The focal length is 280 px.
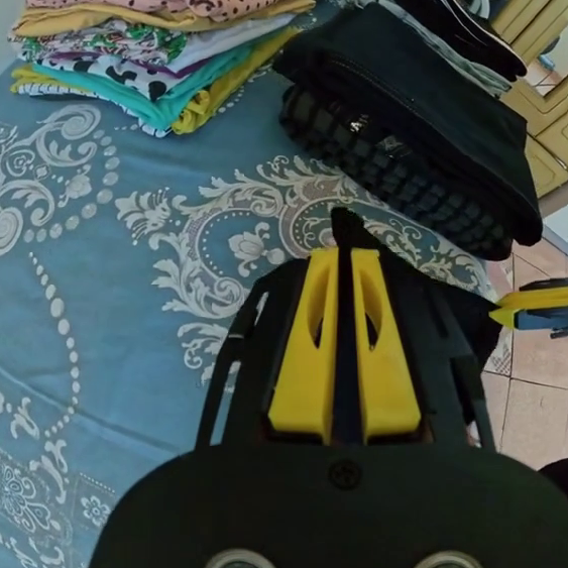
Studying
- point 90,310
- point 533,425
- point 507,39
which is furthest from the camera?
point 533,425

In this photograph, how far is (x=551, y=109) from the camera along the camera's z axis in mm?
799

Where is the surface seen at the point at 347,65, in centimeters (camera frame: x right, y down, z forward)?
(6.4, -26.2, 27.2)

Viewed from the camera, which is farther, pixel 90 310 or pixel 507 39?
pixel 507 39

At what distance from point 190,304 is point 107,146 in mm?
289

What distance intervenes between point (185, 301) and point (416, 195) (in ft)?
1.158

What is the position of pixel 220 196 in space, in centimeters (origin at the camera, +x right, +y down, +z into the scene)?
(-9.2, -12.0, 38.6)

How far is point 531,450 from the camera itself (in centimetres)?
109.1

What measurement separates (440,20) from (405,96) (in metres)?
0.427

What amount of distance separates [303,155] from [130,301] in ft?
1.069

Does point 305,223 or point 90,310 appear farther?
point 305,223

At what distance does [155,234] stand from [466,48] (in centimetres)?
76.8

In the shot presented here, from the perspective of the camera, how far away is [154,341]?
328 mm

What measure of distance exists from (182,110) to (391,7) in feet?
1.714

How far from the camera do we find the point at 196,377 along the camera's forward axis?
1.069 feet

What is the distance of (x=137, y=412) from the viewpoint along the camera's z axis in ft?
1.000

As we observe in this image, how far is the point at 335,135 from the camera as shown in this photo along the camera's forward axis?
34.9 centimetres

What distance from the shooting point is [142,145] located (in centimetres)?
38.7

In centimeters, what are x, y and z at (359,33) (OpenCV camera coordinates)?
(9.3, -36.9, 30.8)

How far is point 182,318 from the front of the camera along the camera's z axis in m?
0.340

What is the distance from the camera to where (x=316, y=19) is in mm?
569

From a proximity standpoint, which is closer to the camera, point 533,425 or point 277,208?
point 277,208

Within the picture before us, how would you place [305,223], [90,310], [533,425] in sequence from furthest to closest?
[533,425]
[305,223]
[90,310]
